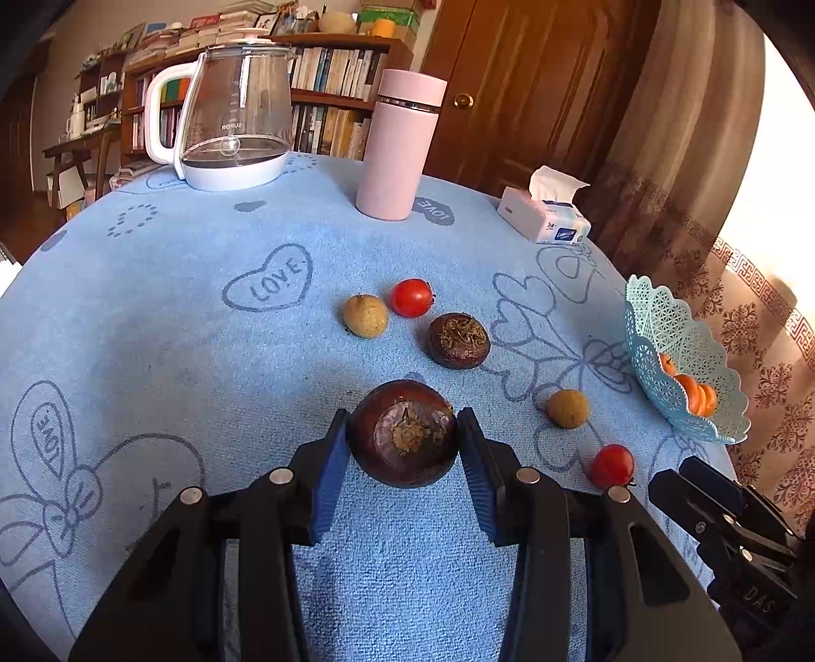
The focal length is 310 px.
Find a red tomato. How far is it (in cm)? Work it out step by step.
Position in the image: (411, 297)
Edges: (390, 298), (433, 298)
Apparent size = 433 − 390 = 43 px
Actual size ≈ 2.9 cm
Distance from the camera = focal length × actual size ÷ apparent size = 310 × 2.9 ÷ 43 = 20.9 cm
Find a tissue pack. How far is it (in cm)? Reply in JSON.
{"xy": [541, 221], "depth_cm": 36.6}
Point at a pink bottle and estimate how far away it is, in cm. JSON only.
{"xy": [406, 113], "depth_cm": 23.7}
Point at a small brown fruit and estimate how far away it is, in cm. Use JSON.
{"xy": [567, 408], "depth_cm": 16.8}
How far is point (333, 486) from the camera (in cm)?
8.5
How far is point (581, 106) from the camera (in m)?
0.839
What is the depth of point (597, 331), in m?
0.270
